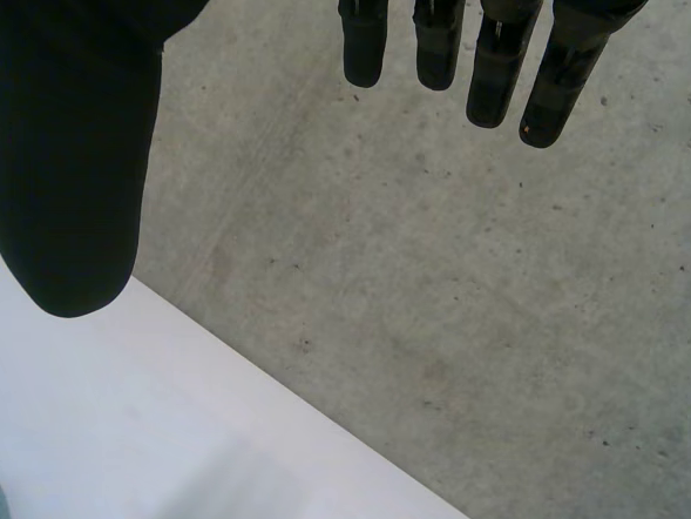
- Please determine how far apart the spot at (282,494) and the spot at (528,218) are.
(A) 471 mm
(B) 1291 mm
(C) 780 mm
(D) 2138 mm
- A
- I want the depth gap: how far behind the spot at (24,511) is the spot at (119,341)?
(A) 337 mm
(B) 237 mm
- B
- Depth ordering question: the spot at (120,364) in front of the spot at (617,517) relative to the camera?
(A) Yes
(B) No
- A
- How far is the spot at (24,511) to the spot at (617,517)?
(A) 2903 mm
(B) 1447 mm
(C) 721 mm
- C
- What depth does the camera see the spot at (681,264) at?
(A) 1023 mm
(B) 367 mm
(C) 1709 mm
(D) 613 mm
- D
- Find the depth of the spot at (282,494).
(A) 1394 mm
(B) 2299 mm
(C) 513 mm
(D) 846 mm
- C
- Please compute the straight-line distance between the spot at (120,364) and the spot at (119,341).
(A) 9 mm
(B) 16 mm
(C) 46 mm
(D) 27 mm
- C
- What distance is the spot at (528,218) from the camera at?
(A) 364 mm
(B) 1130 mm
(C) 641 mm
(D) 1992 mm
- C
